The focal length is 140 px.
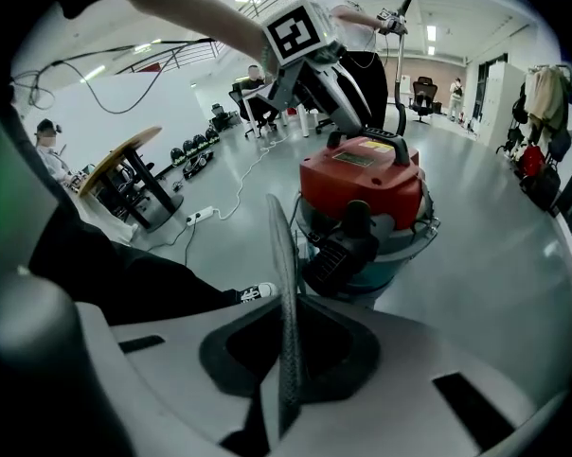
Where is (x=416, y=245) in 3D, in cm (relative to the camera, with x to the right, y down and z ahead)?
(22.1, 3.0, 19.2)

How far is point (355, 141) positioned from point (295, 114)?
4.27m

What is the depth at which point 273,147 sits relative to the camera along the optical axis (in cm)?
170.5

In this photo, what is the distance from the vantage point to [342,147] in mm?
244

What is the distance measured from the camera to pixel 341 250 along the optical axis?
0.16m

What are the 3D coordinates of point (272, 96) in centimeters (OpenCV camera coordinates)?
(-2.5, -22.4, 19.0)

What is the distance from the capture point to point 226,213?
97.5 centimetres

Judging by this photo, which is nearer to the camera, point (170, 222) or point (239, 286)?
point (239, 286)

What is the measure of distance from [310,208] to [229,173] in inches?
59.19

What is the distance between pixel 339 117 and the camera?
16.7 centimetres

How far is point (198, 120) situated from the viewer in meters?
2.93

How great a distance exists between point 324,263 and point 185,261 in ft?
3.01

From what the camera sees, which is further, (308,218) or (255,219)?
(255,219)

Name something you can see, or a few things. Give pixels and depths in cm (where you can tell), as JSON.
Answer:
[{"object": "round table", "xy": [120, 156]}, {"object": "power strip", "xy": [201, 217], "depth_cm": 100.0}, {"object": "black fitting", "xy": [354, 227], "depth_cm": 16.2}, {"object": "vacuum cleaner", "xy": [367, 176], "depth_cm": 16.8}, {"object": "thin grey dust bag", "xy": [287, 271]}]

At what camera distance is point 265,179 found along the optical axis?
1154 mm

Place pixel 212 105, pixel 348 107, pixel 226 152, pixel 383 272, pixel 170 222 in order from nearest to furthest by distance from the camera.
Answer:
pixel 348 107 < pixel 383 272 < pixel 170 222 < pixel 226 152 < pixel 212 105

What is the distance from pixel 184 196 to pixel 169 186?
3.068 feet

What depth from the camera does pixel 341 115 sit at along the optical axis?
164 millimetres
